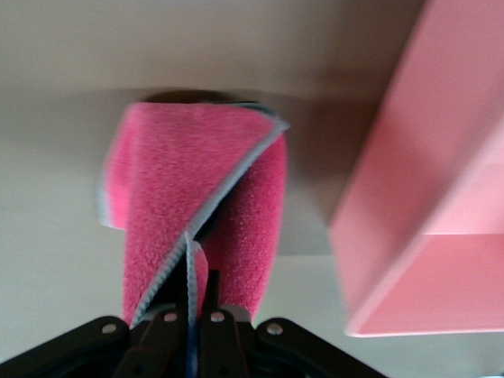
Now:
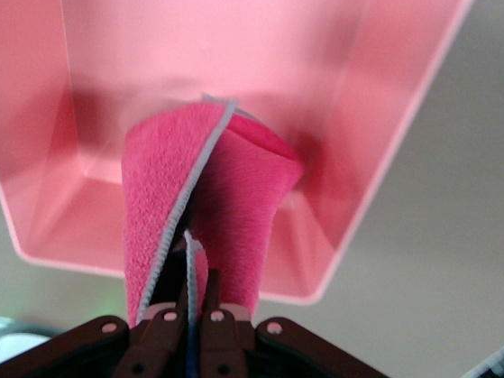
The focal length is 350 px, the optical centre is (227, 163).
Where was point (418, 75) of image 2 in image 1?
out of view
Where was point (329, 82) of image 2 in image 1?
out of view
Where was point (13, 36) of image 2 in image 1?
[412, 159]
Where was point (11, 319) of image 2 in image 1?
hidden
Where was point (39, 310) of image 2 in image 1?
hidden
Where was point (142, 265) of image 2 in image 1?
moved
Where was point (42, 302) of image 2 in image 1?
hidden
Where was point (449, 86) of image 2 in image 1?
out of view
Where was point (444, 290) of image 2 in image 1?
out of view
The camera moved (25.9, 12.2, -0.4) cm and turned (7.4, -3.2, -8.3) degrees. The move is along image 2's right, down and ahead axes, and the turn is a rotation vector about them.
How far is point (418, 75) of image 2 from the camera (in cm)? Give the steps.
In image 1: out of view, so can't triangulate
Estimated depth ≈ 18.0 cm
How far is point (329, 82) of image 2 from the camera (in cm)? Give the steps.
In image 1: out of view, so can't triangulate
Estimated depth ≈ 27.8 cm
